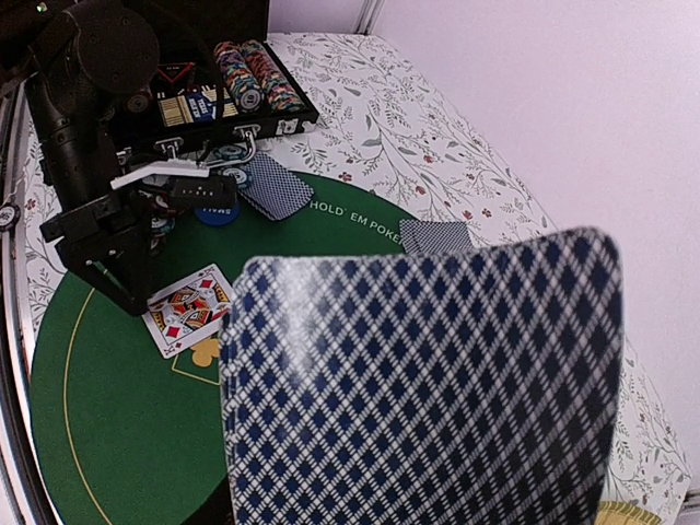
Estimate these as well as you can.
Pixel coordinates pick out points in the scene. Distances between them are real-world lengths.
**Question:** Between the spot at (x=116, y=73) and the spot at (x=71, y=33), how far is it? No need to be exact. Write numbers in words.
**Answer:** four centimetres

**Question:** Please report the distance between the lens and the spot at (x=420, y=186). No need to be exact. Write numbers in words.
**Answer:** forty-nine centimetres

**Question:** depth from camera for the spot at (x=105, y=357)
No need to be exact. Write numbers in words.
**Answer:** twenty-six centimetres

**Question:** What's the range from the camera to the spot at (x=71, y=33)? No need to be exact. Write numbers in words.
**Answer:** fourteen centimetres

**Question:** Tell me the distance from the viewpoint to the spot at (x=363, y=53). No need to be exact. Write numbers in words.
**Answer:** sixty-seven centimetres

**Question:** How much farther from the viewer is the spot at (x=143, y=263) than the spot at (x=116, y=73)? No need to be exact. Write numbers in words.
**Answer:** eight centimetres

**Question:** How far does the spot at (x=420, y=186) sit from the spot at (x=655, y=114)? No need to be exact. Write numbers in words.
**Answer:** thirty-six centimetres

**Question:** Are the camera and the spot at (x=655, y=114) separated by more than 20 centimetres? Reply YES or NO.
**Answer:** YES

